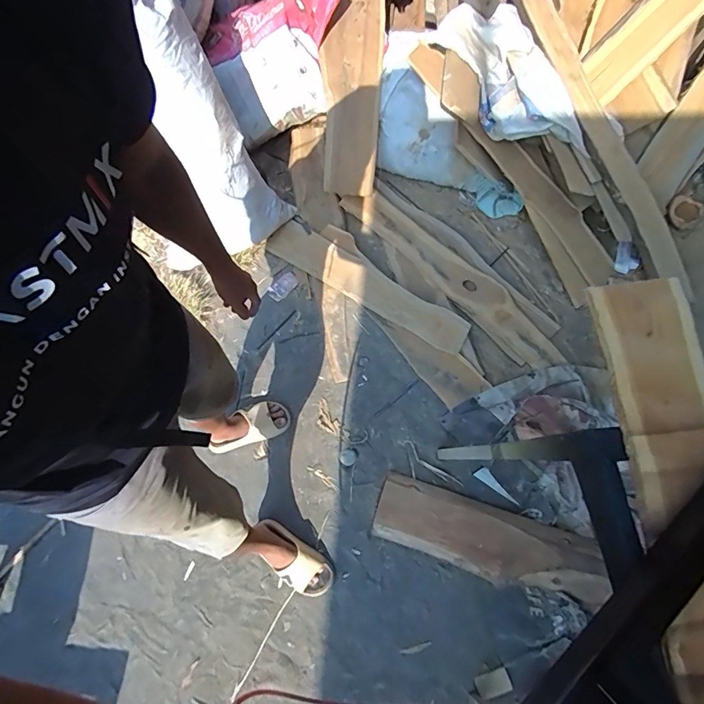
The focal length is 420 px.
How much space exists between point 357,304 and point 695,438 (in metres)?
1.035

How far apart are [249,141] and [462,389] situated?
115.0cm

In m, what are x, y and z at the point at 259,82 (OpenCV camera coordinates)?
(-0.306, -0.889, 1.390)

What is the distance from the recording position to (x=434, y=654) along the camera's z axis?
3.780 ft

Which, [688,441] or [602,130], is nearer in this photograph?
[688,441]

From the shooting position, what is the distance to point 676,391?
0.620m

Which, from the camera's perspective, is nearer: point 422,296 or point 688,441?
point 688,441

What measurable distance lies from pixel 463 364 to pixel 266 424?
0.676 meters

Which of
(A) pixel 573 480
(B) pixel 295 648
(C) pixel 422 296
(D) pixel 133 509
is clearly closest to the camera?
(D) pixel 133 509

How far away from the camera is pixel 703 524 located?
582mm

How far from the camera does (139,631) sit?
3.818 ft

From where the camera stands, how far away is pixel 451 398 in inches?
54.53

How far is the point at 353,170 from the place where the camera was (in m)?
1.528

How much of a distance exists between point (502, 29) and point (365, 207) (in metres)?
0.686

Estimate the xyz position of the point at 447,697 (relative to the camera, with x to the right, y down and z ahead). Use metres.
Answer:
(0.252, 0.908, 1.107)

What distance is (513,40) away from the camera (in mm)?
1312

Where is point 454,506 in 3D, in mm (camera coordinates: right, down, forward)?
(303, 457, 1248)

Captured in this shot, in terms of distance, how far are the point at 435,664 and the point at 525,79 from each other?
5.657 ft

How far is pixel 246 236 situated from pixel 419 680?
1.395m

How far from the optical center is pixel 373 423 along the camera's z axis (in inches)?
54.09

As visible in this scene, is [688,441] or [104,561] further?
[104,561]

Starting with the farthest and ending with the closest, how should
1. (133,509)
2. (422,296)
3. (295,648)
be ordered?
(422,296) → (295,648) → (133,509)

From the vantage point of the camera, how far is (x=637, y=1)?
4.333 ft
